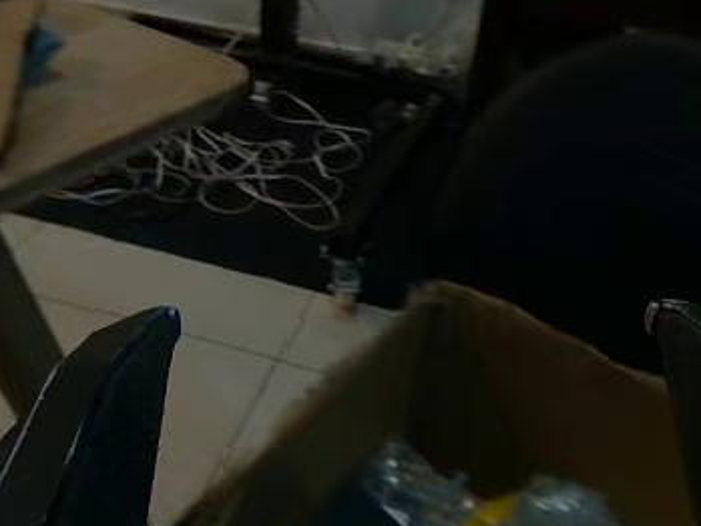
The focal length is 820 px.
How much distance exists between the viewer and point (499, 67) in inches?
38.55

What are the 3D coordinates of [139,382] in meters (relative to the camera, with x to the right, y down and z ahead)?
(-0.024, 0.013, 0.095)

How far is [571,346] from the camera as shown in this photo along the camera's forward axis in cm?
54.6

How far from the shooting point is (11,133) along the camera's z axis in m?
0.383

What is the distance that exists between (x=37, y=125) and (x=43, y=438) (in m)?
0.347

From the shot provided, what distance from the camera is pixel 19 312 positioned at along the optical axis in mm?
548

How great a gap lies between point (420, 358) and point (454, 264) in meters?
0.089

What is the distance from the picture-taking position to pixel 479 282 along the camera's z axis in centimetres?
65.4

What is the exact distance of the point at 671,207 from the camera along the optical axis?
586 millimetres

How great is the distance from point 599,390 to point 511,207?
6.05 inches

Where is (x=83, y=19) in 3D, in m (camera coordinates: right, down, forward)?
(-0.163, -0.148, 0.497)

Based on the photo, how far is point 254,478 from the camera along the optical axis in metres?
0.446

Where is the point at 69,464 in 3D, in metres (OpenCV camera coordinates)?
(-0.025, 0.018, 0.075)

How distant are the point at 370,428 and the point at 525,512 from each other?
0.387ft

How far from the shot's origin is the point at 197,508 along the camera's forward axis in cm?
40.9

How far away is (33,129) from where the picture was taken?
389 mm

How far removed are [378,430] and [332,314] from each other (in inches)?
35.18
